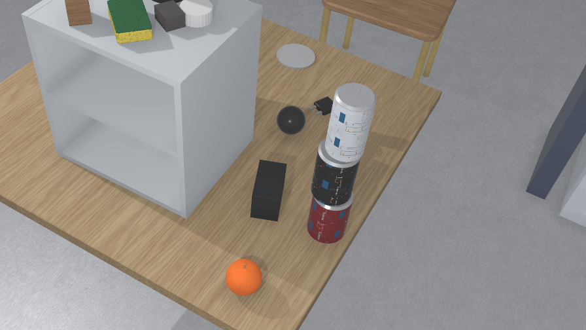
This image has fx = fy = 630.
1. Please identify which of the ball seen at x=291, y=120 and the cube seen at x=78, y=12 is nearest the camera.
The cube, it seems.
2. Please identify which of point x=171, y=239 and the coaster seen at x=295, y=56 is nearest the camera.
Point x=171, y=239, it seems.
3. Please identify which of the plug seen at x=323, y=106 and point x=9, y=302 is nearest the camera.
The plug seen at x=323, y=106, it seems.
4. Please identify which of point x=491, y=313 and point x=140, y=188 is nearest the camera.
Point x=140, y=188, it seems.
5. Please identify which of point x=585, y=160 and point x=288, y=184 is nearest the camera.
Point x=288, y=184, it seems.
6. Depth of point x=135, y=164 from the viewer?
I'd say 1.27 m.
